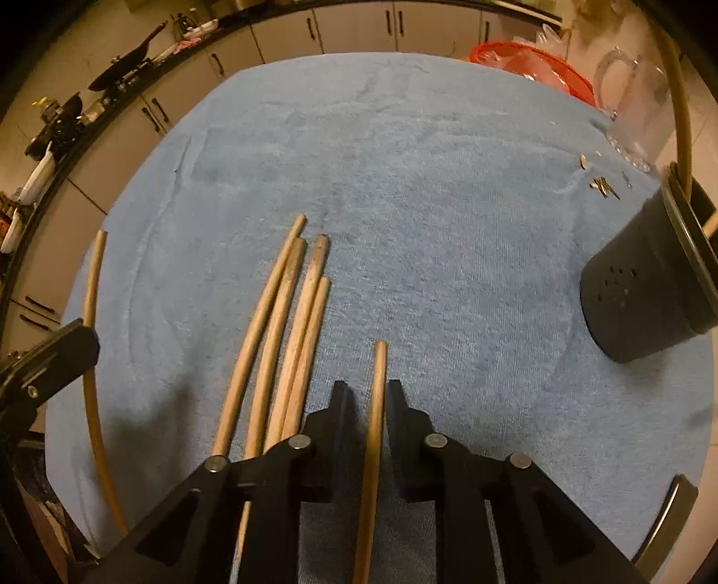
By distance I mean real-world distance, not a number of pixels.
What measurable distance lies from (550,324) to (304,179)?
176 mm

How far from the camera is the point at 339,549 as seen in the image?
0.10 meters

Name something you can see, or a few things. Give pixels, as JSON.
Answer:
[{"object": "dark round holder", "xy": [645, 288]}]

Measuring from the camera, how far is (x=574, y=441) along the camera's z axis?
10.0cm

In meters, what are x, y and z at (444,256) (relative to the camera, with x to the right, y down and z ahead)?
(0.043, -0.032, 0.139)

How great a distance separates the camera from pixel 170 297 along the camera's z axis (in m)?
0.15

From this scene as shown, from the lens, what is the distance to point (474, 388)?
11.7cm

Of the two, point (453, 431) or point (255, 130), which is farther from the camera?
point (255, 130)

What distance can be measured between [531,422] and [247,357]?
14.2cm

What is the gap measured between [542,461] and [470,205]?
148 millimetres

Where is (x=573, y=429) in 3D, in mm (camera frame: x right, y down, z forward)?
(108, 57, 102)

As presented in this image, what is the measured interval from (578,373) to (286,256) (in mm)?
171

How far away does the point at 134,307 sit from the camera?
0.15 metres

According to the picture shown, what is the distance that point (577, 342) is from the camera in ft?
0.38

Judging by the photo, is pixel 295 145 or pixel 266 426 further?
pixel 295 145

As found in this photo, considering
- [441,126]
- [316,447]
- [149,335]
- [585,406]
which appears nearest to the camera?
[316,447]

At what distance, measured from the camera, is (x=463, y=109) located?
0.18 meters

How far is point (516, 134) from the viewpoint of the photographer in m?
0.17
